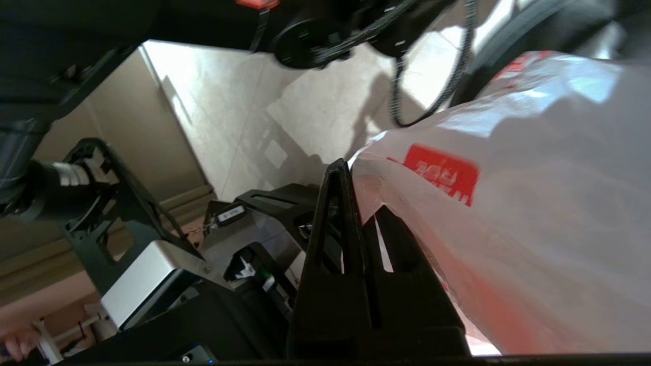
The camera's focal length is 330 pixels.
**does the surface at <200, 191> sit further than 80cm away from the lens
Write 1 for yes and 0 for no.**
1

